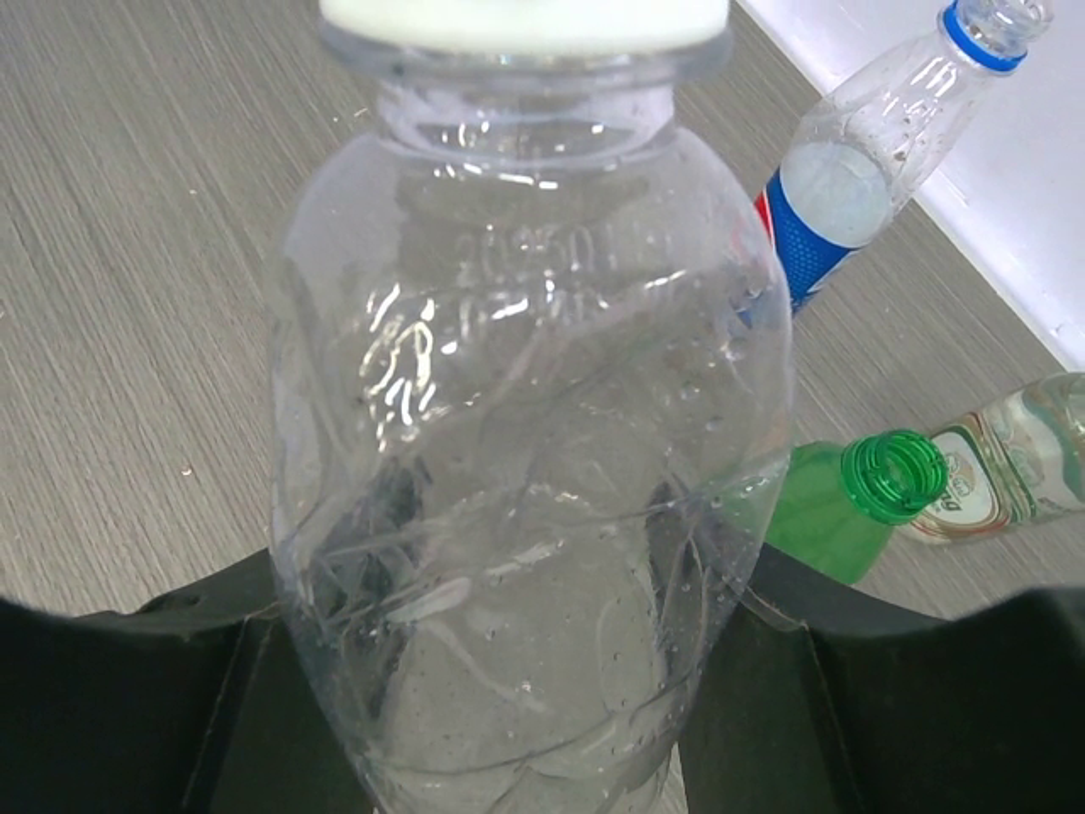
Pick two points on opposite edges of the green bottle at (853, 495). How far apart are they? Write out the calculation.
Real span ≈ 4.5 cm
Endpoints: (804, 446), (891, 532)
Apparent span = √((891 − 804)² + (532 − 446)²) = 122 px
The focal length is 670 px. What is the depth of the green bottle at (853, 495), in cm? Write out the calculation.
Depth = focal length × real span / apparent span = 670 × 4.5 / 122 = 24.7 cm
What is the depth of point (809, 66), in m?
0.57
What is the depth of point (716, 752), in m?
0.09
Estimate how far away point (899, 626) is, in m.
0.06
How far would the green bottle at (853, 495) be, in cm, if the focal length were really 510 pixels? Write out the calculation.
Depth = focal length × real span / apparent span = 510 × 4.5 / 122 = 18.8 cm
